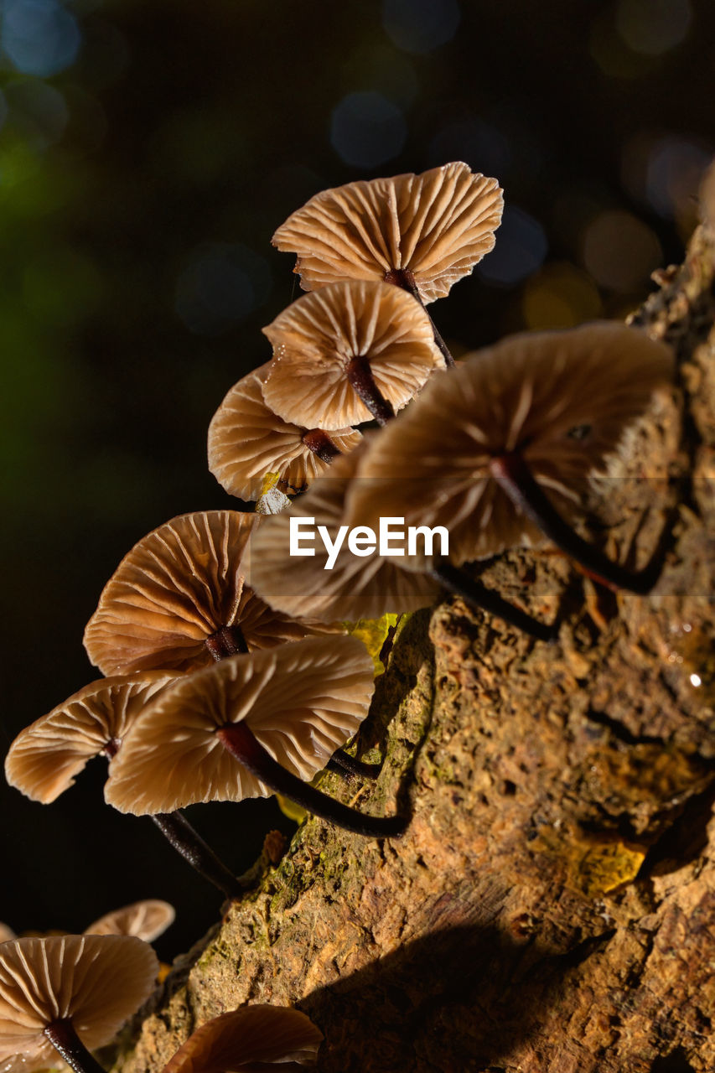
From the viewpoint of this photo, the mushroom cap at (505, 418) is 6.6 cm away.
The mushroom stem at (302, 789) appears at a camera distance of 8.6 cm.
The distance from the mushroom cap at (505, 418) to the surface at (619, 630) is 1.8 cm.
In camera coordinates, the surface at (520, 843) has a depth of 7.8 cm.
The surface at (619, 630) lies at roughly 7.2 cm from the camera.
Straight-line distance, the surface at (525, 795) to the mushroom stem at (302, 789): 2.1 cm.
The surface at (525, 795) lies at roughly 7.6 cm from the camera.
